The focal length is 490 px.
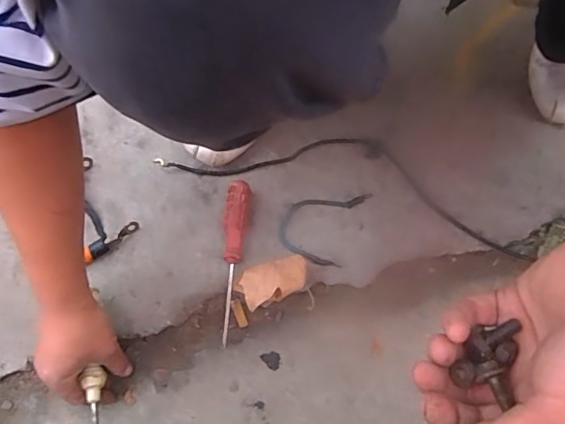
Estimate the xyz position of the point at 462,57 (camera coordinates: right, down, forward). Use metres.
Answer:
(0.222, -0.190, 0.613)

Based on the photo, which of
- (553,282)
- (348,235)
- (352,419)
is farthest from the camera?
(348,235)

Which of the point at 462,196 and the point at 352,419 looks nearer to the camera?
the point at 352,419

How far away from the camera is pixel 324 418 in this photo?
507 mm

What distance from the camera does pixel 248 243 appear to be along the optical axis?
56.0 cm

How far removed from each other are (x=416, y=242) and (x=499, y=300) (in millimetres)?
292

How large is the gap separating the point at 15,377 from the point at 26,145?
301 millimetres

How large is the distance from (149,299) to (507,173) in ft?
1.434

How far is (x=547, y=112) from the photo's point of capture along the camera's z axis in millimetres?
573

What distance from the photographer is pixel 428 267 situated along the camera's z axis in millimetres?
551

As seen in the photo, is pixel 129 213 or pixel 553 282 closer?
pixel 553 282

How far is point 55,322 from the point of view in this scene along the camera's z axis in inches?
17.01

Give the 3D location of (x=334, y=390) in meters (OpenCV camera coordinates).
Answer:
(0.057, 0.193, 0.517)

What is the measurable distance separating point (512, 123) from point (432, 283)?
0.216 metres

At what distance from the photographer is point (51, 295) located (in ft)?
1.384

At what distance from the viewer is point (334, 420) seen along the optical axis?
0.505 metres

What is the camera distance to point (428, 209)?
0.558 meters

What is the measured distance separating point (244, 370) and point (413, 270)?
0.220 m

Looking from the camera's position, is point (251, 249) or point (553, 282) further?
point (251, 249)

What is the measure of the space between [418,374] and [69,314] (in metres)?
0.323

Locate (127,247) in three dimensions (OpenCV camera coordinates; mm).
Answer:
(-181, 42, 573)

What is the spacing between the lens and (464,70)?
1.992ft

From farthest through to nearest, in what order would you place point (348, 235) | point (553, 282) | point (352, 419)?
point (348, 235) → point (352, 419) → point (553, 282)
